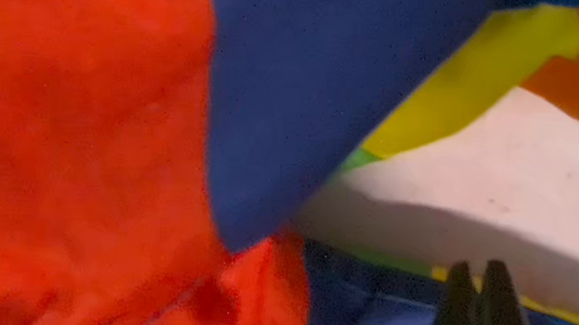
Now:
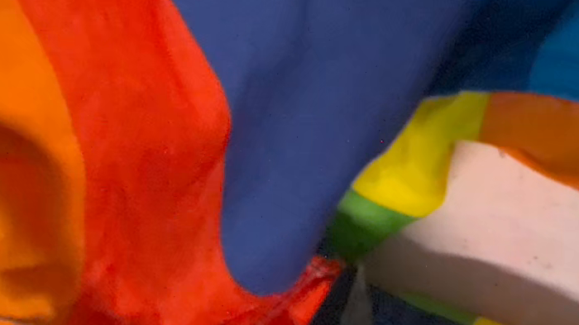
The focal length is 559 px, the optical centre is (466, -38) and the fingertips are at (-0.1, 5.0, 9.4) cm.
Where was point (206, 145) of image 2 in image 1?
[165, 56]
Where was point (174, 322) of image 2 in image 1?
[100, 298]
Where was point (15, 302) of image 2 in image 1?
out of view
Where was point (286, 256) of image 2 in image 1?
[277, 203]
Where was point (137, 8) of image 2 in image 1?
out of view
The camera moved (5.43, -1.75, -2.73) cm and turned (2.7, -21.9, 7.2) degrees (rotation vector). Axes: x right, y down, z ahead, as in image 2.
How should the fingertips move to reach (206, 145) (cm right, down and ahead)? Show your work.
In image 1: (165, 56)
Lens distortion: small
With the camera's turn undone = (165, 56) rotated by (-2.7, 21.9, -7.2) degrees = (415, 92)
Disparity in x = 415 - 206 = 209 px
Pixels from centre = 415 - 466 = -51 px
Depth = (focal length * move right - pixels from centre * move ahead) / disparity = (559 * 5.43 - (-51) * (-2.73)) / 209 = (3035.37 - 139.23) / 209 = 2896.14 / 209 = 13.9 cm
Right of the camera ~ -6.5 cm
Down from the camera ~ 4.3 cm
Offset = (right, down, depth) - fingertips = (-6.5, 4.3, 13.9) - (-0.1, 5.0, 9.4) = (-6.4, -0.7, 4.5) cm
Between the fingers? no
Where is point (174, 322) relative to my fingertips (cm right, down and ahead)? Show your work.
In image 1: (100, 298)
Lens distortion: small
With the camera's turn undone = (100, 298) rotated by (-2.7, 21.9, -7.2) degrees = (387, 311)
Disparity in x = 387 - 174 = 213 px
Pixels from centre = 387 - 466 = -79 px
Depth = (focal length * move right - pixels from centre * move ahead) / disparity = (559 * 5.43 - (-79) * (-2.73)) / 213 = (3035.37 - 215.67) / 213 = 2819.7 / 213 = 13.2 cm
Right of the camera ~ -6.9 cm
Down from the camera ~ 8.0 cm
Offset = (right, down, depth) - fingertips = (-6.9, 8.0, 13.2) - (-0.1, 5.0, 9.4) = (-6.8, 3.0, 3.8) cm
Between the fingers? no
